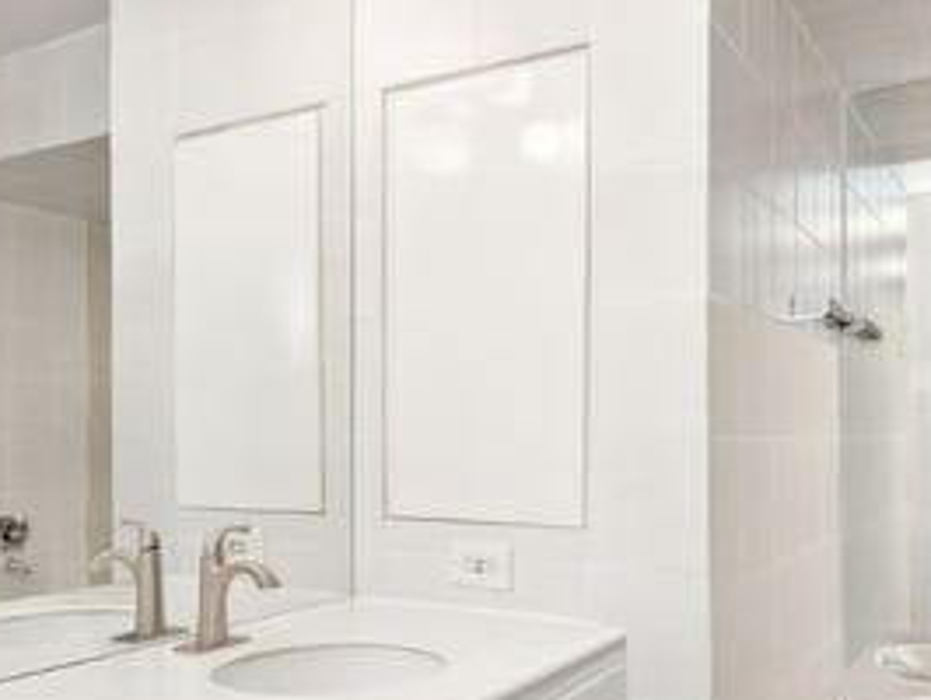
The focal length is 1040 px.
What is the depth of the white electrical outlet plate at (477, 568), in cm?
193.6
